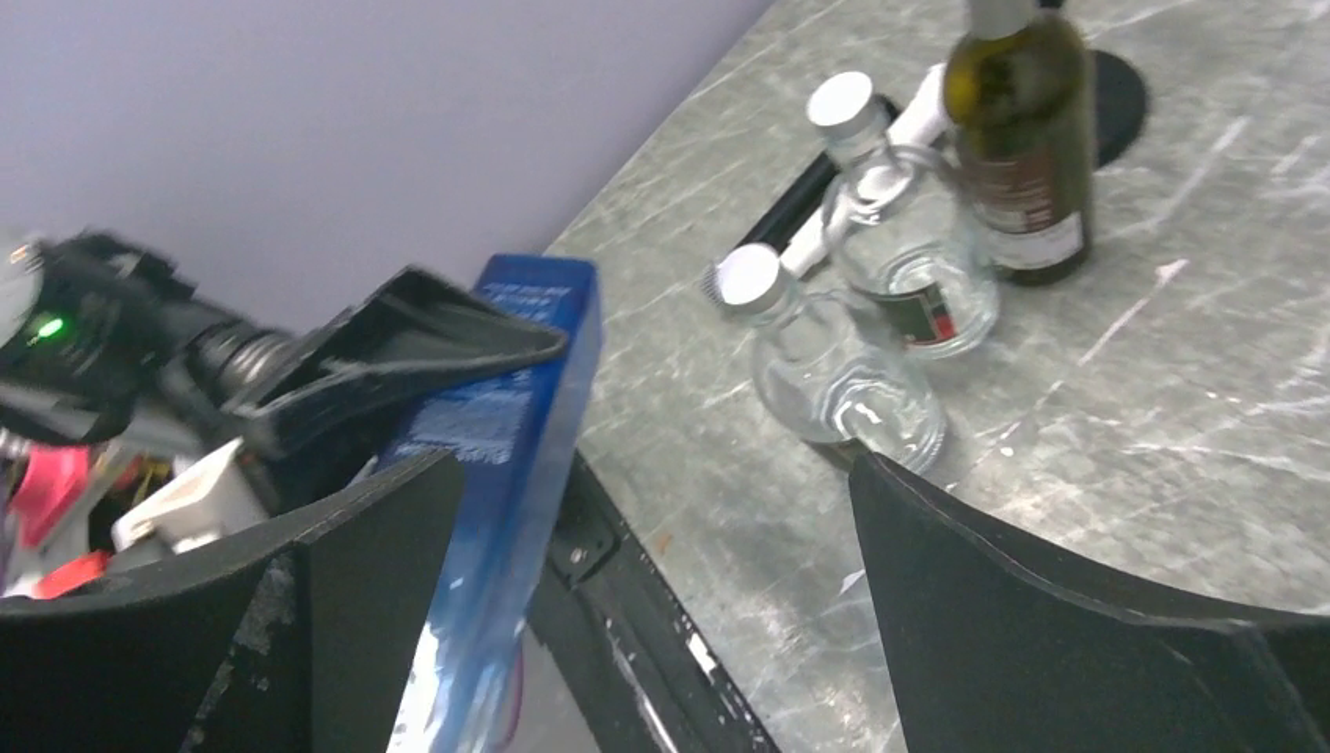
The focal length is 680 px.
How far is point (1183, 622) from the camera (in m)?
0.050
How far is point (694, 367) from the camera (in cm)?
62.6
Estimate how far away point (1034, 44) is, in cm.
33.1
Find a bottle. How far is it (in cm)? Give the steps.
Pixel: (1018, 82)
Opposite edges: (955, 143), (1093, 140)
Size in pixels = sqrt((1093 - 955)^2 + (143 - 140)^2) = 138 px
Physical size: about 7.3 cm
Distance = focal length * physical size / size in pixels = 680 * 7.3 / 138 = 36.0 cm
